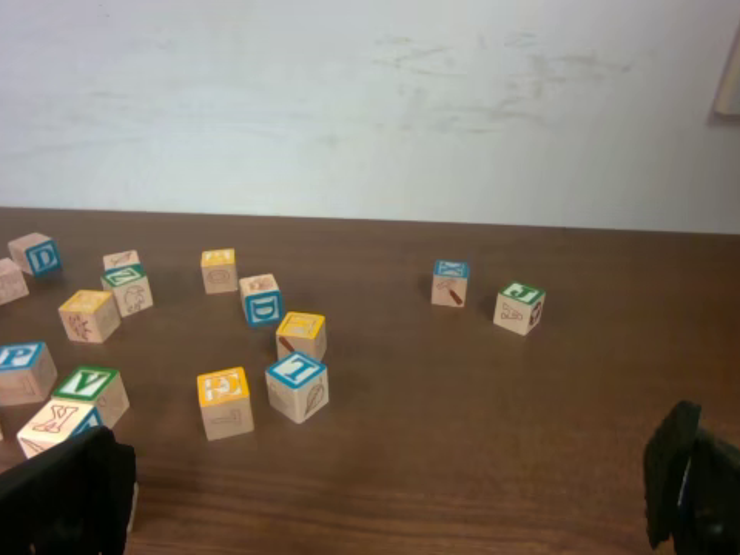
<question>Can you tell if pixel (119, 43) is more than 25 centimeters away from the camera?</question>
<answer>Yes.</answer>
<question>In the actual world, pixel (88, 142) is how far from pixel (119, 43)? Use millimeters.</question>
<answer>131 millimeters.</answer>
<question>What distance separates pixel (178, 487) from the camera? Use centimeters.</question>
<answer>29.0 centimeters.</answer>
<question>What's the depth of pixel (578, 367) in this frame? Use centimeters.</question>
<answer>39.0 centimeters.</answer>
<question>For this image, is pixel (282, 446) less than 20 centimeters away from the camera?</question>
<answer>No.</answer>
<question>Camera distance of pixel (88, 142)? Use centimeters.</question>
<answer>61.5 centimeters.</answer>
